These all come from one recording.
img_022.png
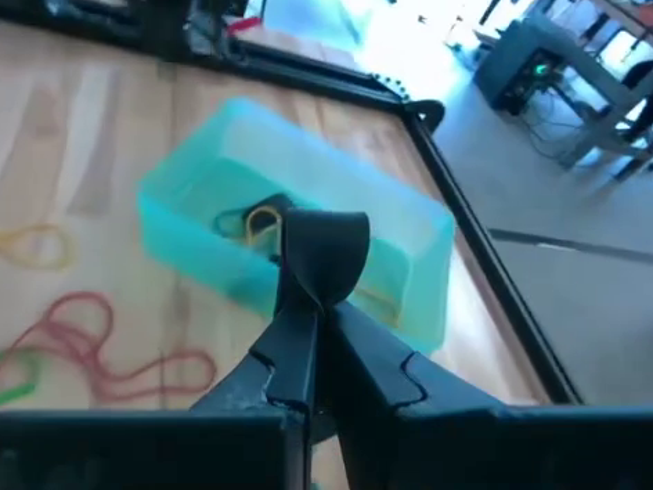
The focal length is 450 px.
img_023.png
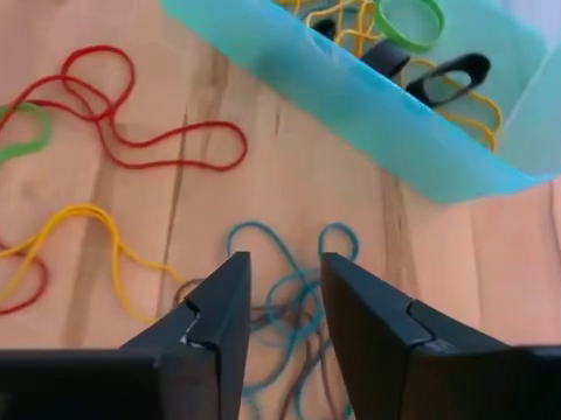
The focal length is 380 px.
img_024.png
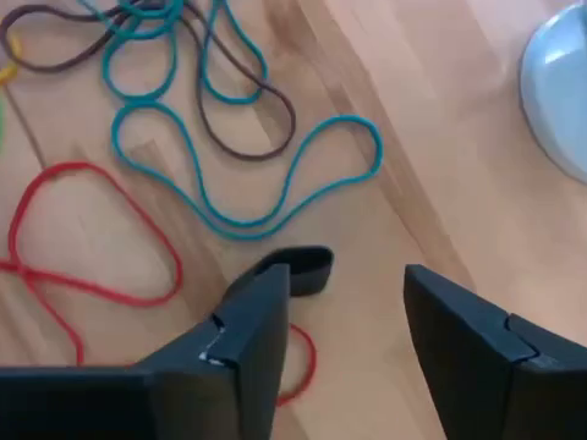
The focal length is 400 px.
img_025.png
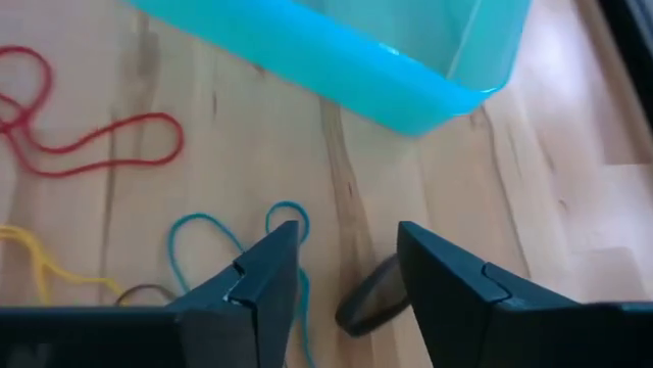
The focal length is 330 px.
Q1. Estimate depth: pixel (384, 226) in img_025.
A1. 0.2 metres.

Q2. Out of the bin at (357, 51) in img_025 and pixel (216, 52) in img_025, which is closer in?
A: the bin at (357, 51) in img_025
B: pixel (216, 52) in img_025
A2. A

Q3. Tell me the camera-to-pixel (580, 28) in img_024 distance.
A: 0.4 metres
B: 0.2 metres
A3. B

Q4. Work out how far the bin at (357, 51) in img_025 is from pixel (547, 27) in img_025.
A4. 0.2 metres.

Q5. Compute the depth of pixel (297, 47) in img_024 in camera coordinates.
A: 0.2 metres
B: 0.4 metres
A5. A

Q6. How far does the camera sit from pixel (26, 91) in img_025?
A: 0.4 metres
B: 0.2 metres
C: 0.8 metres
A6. B

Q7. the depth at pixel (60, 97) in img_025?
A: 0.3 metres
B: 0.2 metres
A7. B

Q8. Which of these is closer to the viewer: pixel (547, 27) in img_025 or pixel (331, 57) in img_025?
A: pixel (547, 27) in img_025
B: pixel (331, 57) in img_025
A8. B

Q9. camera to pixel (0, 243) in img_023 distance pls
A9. 0.2 metres.

